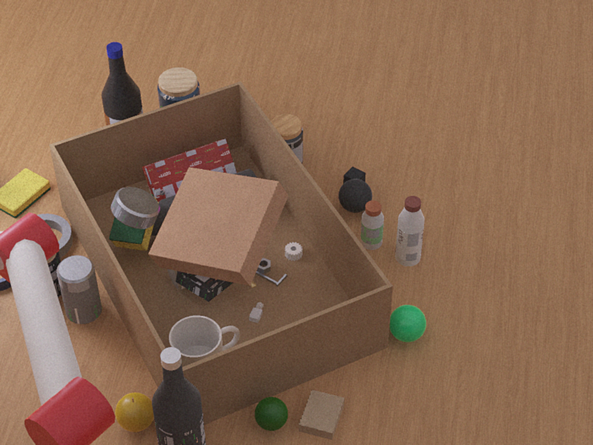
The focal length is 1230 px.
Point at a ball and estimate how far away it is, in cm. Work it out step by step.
Position in the image: (354, 195)
Edges: (355, 179), (355, 212)
Size in the image = 212 - 179 = 33 px
True size ~ 6.5 cm
Depth = focal length * true size / size in the image = 1230 * 6.5 / 33 = 242.3 cm
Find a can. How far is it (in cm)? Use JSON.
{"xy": [79, 289], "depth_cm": 216.6}
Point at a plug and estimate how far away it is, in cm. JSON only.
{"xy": [256, 313], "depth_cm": 223.8}
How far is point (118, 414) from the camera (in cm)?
204.9
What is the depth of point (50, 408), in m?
1.62
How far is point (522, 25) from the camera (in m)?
2.84
